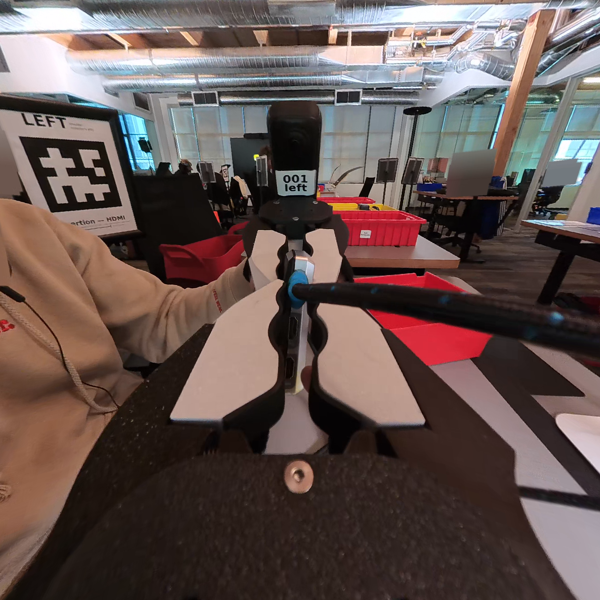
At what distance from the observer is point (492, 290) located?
8.301 ft

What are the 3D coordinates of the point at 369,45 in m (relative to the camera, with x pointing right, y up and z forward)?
(1.259, 4.609, 4.558)

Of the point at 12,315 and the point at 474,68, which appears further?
the point at 474,68

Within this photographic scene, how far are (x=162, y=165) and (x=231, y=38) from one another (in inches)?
127.54

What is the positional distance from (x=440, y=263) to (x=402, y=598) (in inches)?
37.50

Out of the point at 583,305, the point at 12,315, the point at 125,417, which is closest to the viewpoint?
the point at 125,417

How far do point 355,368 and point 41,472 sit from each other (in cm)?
36.6

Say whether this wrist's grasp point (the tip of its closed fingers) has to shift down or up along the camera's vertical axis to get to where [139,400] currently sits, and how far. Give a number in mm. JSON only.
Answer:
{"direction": "down", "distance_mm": 35}

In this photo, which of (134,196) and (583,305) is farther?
(583,305)

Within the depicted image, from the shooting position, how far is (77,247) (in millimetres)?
351

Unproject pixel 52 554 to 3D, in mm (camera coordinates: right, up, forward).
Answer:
(-42, -43, 42)

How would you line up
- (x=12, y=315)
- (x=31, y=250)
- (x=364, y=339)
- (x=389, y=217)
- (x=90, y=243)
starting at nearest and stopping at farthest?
(x=364, y=339), (x=12, y=315), (x=31, y=250), (x=90, y=243), (x=389, y=217)

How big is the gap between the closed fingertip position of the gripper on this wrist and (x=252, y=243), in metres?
0.086

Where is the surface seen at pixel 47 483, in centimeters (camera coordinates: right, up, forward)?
(-25.5, -18.4, 25.3)

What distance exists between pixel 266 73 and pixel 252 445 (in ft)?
21.537

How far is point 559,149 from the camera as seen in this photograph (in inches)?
173.04

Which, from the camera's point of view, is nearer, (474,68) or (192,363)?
(192,363)

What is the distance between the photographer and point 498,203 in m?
3.099

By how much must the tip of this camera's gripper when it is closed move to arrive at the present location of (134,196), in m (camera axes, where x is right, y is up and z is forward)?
(-0.465, 0.282, 0.563)

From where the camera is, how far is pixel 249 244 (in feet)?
0.688

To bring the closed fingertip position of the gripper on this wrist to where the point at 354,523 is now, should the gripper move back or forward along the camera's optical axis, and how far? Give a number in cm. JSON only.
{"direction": "back", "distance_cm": 10.1}

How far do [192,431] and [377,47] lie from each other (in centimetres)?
651.8

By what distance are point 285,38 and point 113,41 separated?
308.6 cm

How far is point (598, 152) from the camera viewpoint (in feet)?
11.623

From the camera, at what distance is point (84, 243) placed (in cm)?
36.5

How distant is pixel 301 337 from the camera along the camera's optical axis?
0.149m

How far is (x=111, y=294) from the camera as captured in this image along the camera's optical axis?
1.249 ft
